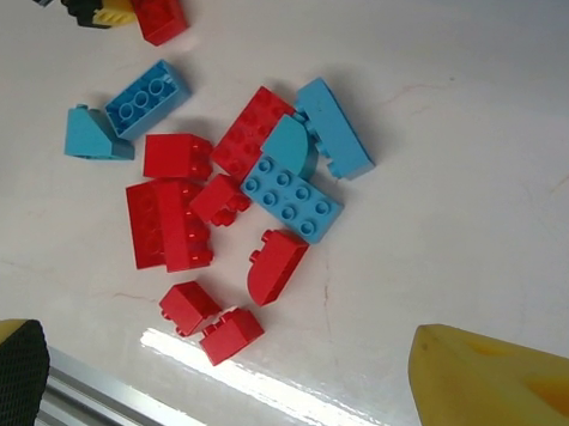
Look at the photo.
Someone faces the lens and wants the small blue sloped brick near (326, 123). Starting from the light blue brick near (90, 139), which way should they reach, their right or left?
left
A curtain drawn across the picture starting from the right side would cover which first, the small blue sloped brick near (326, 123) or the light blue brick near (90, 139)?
the small blue sloped brick
